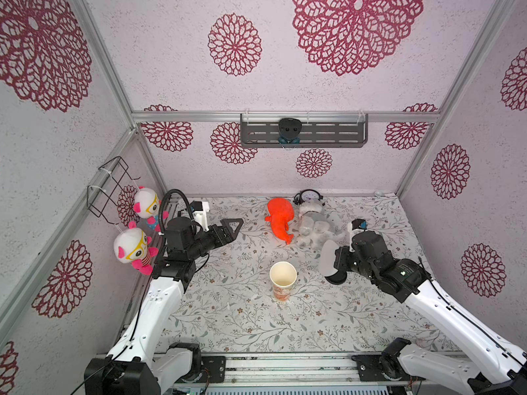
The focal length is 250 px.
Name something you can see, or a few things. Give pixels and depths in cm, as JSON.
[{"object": "white grey plush rabbit", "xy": [315, 230], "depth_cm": 96.9}, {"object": "black wire basket", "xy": [104, 196], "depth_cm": 76.9}, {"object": "small alarm clock", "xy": [305, 195], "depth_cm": 121.6}]
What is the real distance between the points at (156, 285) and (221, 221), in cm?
23.0
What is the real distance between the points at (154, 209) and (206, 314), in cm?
45.7
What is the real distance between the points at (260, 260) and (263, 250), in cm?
5.2
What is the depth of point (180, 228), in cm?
57.8
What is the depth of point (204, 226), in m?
0.684
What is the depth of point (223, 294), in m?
0.915
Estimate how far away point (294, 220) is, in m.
1.140
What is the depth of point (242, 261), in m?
1.002
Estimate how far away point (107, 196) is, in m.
0.776
